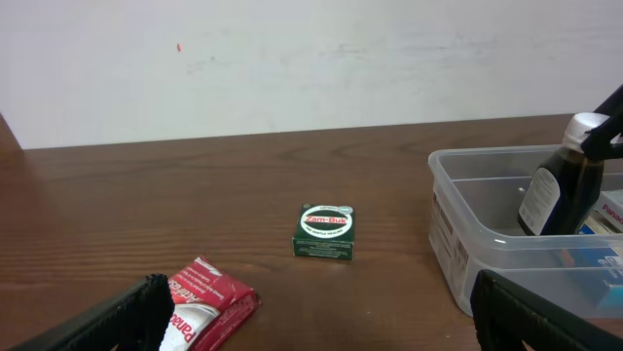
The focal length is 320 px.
Measured across, the small green Zam-Buk box at <323, 239> comes to 5.9 centimeters.
Measured from the camera, the farther of the red ActiFast packet at <215, 300> and the small green Zam-Buk box at <323, 239> is the small green Zam-Buk box.
The Euclidean distance from the red ActiFast packet at <215, 300> to the container at <483, 175> measures 27.8 centimeters.
